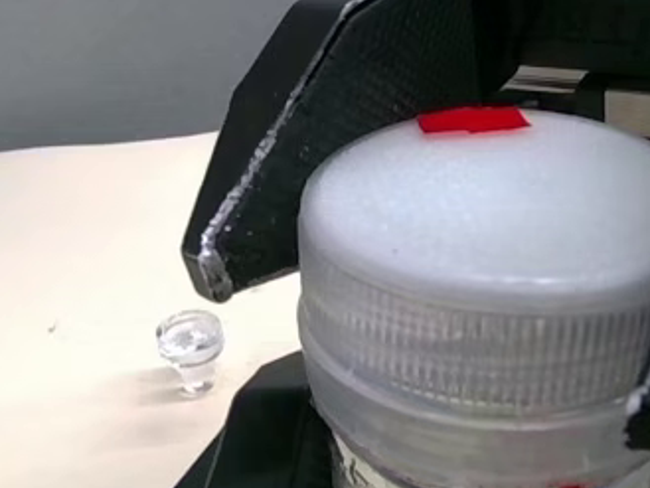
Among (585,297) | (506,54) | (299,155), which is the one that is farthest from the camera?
(506,54)

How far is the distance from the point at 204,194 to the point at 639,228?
0.123 feet

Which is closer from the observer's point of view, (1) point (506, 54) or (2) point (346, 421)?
(2) point (346, 421)

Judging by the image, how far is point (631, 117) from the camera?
111mm

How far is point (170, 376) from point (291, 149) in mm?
306

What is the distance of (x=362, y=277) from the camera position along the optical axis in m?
0.058

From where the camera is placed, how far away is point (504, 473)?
0.058 m

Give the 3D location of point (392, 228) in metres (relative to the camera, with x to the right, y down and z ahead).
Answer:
(0.005, -0.001, 0.060)

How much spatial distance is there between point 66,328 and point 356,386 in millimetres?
368

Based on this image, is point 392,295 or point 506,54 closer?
point 392,295

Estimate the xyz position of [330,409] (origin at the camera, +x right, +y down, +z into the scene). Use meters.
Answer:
(0.001, 0.014, 0.065)

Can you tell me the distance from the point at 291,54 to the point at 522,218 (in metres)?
0.029

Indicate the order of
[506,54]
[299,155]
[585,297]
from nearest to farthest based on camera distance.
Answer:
[585,297]
[299,155]
[506,54]

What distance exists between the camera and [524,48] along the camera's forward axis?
116 millimetres

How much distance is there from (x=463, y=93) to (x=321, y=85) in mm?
38

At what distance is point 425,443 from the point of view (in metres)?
0.059

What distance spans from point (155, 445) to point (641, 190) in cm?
29.1

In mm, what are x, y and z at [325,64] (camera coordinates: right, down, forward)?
(0, -17, 75)

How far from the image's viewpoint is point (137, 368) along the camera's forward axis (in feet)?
1.216

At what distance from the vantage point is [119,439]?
0.332 meters

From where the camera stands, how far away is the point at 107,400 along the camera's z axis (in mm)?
355

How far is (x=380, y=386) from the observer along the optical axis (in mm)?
60
